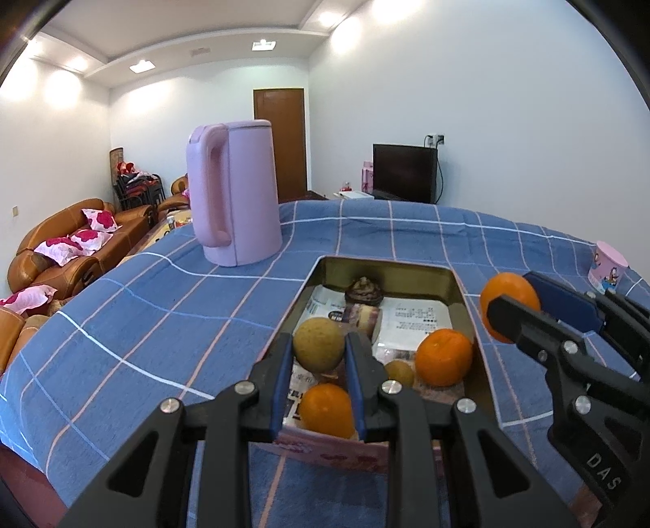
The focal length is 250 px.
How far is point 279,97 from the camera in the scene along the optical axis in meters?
3.37

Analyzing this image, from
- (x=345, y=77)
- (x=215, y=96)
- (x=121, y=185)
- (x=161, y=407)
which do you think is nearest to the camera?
(x=161, y=407)

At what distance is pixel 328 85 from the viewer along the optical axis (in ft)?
8.99

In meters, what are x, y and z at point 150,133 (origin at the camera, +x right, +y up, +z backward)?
(-2.726, 2.350, -2.841)

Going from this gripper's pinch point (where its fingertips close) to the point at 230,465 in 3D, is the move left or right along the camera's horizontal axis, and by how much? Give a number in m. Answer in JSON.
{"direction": "left", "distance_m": 0.021}

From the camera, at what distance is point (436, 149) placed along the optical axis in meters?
1.34

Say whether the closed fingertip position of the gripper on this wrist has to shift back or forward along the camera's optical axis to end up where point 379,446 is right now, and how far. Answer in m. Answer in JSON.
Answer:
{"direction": "back", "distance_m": 0.038}

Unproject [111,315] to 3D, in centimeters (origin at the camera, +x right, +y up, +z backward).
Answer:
(-25.0, -4.6, -22.2)

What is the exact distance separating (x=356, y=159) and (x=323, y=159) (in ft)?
3.55

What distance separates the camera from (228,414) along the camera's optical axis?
0.209 ft

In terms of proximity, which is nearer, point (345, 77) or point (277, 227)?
point (277, 227)

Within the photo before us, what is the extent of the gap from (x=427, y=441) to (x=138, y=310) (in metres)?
0.32

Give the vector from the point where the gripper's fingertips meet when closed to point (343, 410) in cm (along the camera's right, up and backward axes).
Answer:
(1.6, -4.3, -0.1)

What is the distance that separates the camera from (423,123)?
1.49 metres

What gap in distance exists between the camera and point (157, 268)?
31.6 centimetres

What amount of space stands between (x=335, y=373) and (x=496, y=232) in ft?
1.36

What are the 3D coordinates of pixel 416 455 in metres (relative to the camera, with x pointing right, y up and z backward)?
(0.025, -0.046, -0.048)

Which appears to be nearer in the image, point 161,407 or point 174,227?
point 161,407

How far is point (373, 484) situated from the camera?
10.6cm

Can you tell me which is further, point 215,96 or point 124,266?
point 215,96

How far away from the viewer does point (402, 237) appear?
40.1 centimetres

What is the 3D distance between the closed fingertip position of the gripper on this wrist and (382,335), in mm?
115

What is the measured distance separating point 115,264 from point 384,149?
2.52 m

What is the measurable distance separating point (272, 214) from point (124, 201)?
3820 mm

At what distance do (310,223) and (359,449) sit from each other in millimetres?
394

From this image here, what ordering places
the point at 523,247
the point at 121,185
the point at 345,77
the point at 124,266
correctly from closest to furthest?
1. the point at 124,266
2. the point at 523,247
3. the point at 345,77
4. the point at 121,185

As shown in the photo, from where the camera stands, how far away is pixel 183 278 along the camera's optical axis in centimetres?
32.4
